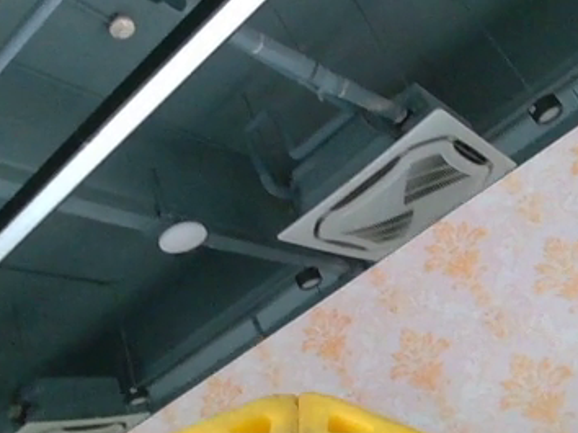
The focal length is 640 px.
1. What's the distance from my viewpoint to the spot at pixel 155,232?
Around 304.8cm.
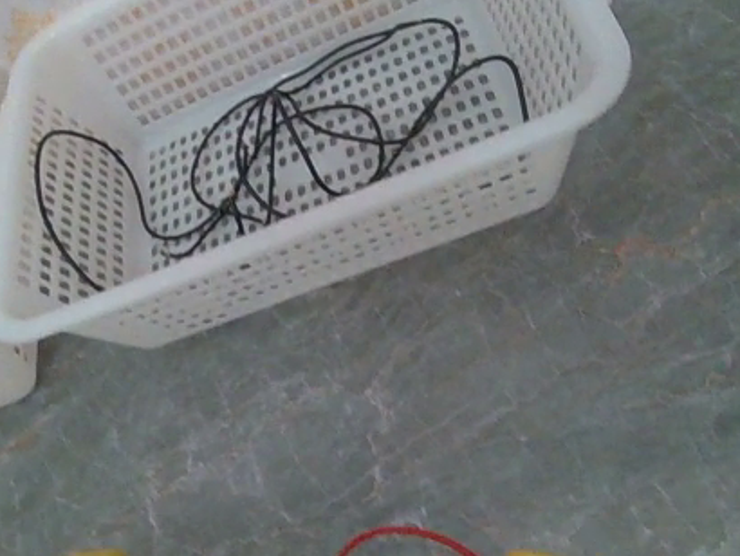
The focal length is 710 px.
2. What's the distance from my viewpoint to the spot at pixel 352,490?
Around 36.2cm.
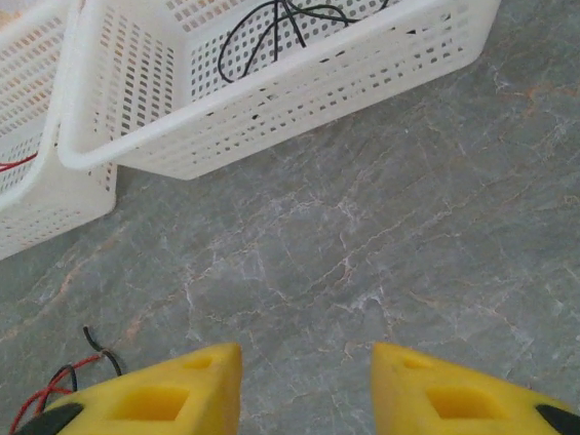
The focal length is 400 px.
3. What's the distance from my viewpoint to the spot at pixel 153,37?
Around 42.2cm.
